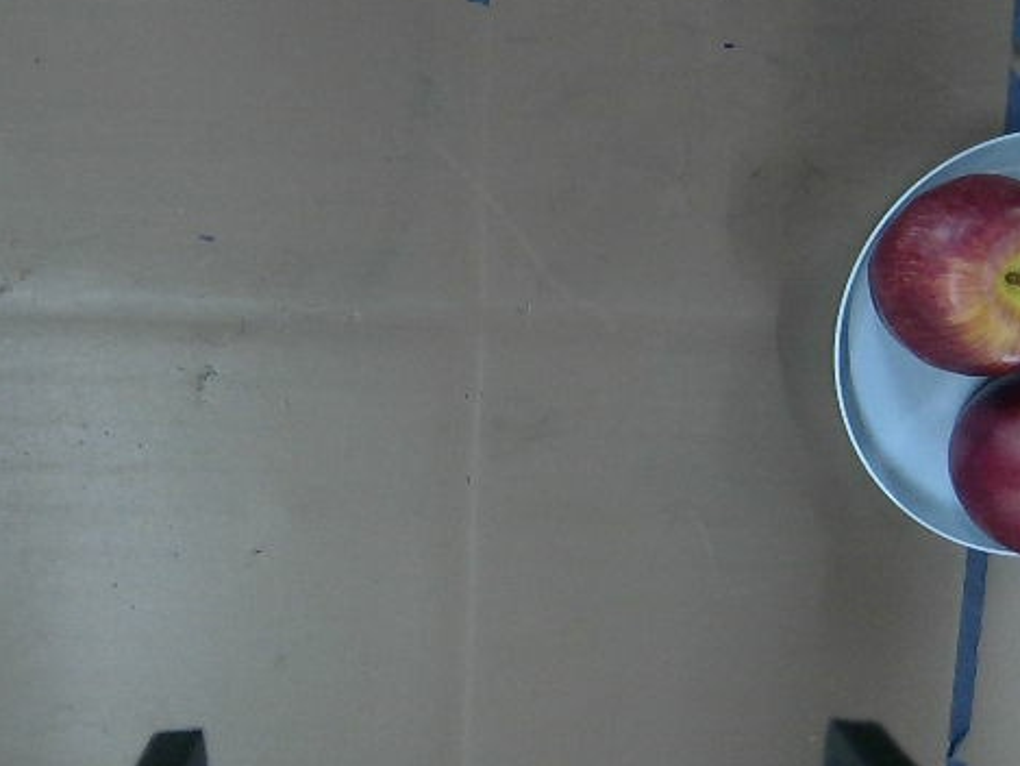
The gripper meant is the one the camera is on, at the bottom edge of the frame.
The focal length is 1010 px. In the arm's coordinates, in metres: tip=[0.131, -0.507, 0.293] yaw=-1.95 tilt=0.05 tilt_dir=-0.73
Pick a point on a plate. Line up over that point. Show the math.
Plate: at (901, 405)
Spot straight below the gripper: (456, 482)
Gap right in the picture ~ 0.196 m
Gap up in the picture ~ 0.030 m
Picture right, in the arm's axes = (cos(yaw), sin(yaw)) = (cos(-1.95), sin(-1.95)) = (-0.370, -0.929)
Picture up, in the arm's axes = (-sin(yaw), cos(yaw)) = (0.929, -0.370)
Move = gap right * picture right + gap up * picture up = 0.196 * (-0.370, -0.929) + 0.030 * (0.929, -0.370) = (-0.045, -0.193) m
New position = tip + move = (0.131, -0.507) + (-0.045, -0.193) = (0.086, -0.700) m
Length of the move = sqrt((-0.045)**2 + (-0.193)**2) = 0.198 m
Lined up to begin with (within 0.02 m)? 0.198 >= 0.02, so no
